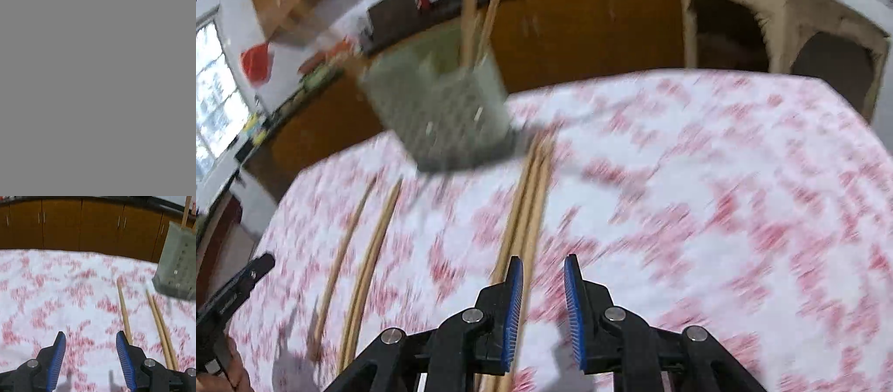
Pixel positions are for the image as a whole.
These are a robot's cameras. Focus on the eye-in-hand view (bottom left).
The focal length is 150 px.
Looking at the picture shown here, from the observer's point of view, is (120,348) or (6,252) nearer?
(120,348)

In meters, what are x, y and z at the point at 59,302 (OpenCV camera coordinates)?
(-0.066, 0.015, 0.246)

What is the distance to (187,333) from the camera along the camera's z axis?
0.221m

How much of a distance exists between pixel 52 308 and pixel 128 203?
1283 mm

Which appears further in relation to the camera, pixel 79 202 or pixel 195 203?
pixel 195 203

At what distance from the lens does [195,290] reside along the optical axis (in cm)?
28.0

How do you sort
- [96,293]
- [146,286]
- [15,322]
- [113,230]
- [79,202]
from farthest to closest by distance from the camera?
[113,230]
[79,202]
[146,286]
[96,293]
[15,322]

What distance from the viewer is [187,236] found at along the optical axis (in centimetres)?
21.1

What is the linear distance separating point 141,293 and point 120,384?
0.187 metres

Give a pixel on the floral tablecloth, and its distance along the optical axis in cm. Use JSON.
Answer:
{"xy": [14, 306], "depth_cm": 22.5}

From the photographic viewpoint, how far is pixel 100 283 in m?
0.302

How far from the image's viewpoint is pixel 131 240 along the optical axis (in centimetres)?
136.8

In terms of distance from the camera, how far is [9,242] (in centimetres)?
136.8

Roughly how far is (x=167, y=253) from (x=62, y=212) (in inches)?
49.02

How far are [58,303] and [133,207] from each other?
1277mm

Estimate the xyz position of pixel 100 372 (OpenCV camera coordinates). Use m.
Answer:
(0.003, 0.096, 0.162)

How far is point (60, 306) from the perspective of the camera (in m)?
0.239

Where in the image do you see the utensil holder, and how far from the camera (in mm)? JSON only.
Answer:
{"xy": [185, 265], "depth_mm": 247}

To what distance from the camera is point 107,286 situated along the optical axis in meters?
0.295
